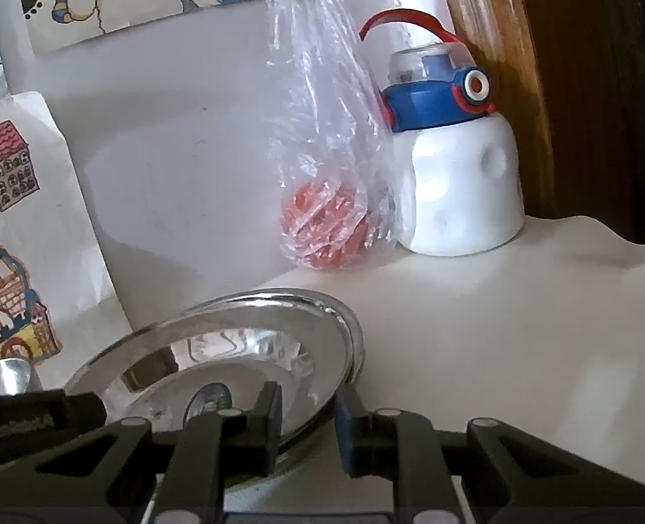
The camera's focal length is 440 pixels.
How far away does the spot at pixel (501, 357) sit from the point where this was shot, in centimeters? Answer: 21.2 centimeters
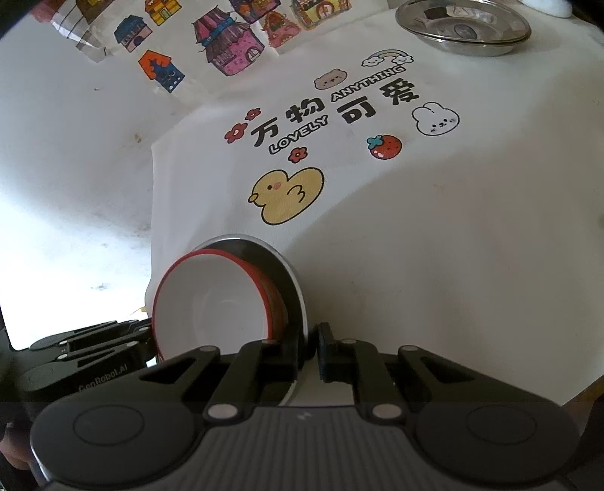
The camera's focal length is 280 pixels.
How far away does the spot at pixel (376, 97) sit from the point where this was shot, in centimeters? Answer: 23.1 centimeters
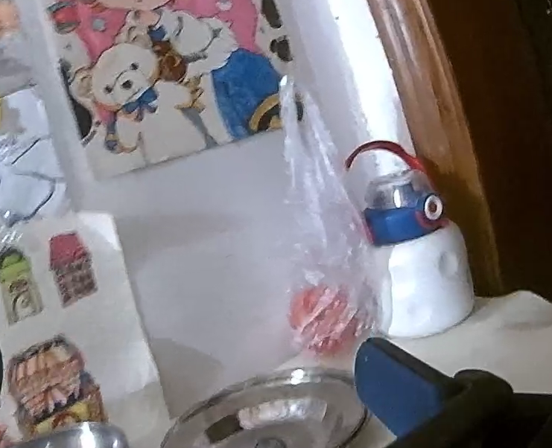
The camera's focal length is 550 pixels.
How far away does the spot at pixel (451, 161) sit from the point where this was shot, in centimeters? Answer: 58.5 centimeters
